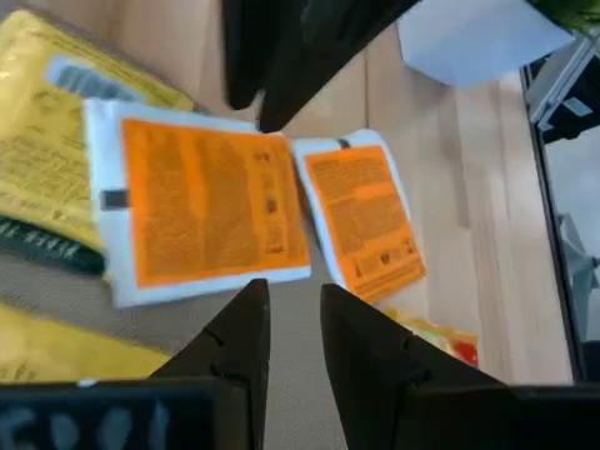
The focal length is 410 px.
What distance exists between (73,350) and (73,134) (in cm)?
6.6

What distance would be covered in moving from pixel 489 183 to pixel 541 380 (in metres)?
0.127

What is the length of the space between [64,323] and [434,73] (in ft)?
0.804

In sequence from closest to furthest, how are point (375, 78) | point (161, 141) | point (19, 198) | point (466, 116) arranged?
point (19, 198) < point (161, 141) < point (375, 78) < point (466, 116)

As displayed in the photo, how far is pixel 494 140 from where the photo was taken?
30.1 centimetres

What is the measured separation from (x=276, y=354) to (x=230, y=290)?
0.030 m

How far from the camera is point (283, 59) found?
0.120 meters

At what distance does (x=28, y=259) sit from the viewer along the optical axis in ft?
0.361

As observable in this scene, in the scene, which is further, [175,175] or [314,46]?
[175,175]

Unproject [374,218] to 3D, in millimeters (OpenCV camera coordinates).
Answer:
(35, -3, 196)

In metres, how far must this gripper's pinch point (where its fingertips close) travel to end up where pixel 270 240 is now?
0.054

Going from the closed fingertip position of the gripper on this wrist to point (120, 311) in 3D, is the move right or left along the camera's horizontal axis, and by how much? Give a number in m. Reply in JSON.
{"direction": "left", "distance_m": 0.056}

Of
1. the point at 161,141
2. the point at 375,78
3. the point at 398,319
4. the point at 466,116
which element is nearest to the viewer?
the point at 161,141

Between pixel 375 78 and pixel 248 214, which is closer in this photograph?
pixel 248 214

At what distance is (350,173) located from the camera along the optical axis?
195 mm

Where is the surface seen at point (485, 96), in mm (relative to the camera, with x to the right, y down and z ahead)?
(135, -94, 310)

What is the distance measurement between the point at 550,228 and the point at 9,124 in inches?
13.40

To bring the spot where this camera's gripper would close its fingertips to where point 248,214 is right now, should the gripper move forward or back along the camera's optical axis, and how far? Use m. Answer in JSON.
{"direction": "forward", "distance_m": 0.046}

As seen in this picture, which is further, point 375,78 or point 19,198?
point 375,78

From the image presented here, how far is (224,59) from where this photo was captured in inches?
5.34

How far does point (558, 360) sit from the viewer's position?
10.88 inches

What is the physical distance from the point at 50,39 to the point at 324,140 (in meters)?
0.118

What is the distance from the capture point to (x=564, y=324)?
293mm

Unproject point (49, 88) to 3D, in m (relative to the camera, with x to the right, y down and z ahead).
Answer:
(-0.079, -0.043, 0.120)

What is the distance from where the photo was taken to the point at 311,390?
0.519 ft

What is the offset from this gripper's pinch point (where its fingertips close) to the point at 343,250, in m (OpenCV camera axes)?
(0.018, -0.009, 0.071)

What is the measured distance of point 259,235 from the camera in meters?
0.157
